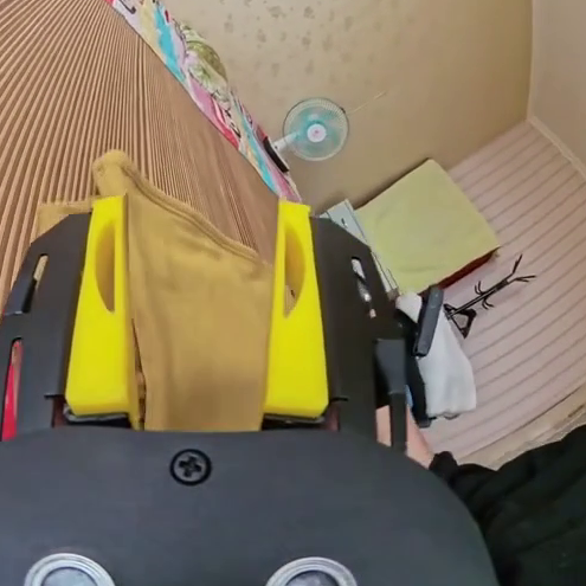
Which is nearer to us in this shot, pixel (255, 351) or pixel (440, 378)?
Options: pixel (255, 351) | pixel (440, 378)
pixel (255, 351)
Which is nearer to us in this shot, pixel (264, 115) or pixel (212, 417)?
Options: pixel (264, 115) | pixel (212, 417)
pixel (212, 417)
Which is nearer to us in this shot, pixel (452, 159) or pixel (449, 51)?
Options: pixel (452, 159) | pixel (449, 51)
pixel (449, 51)
camera to pixel (309, 51) distance pls
Options: 1.8 metres | 0.9 metres
1.8 metres
Pixel (452, 159) to pixel (309, 51), how far?
Options: 2.3 metres | 1.4 metres
2.3 metres
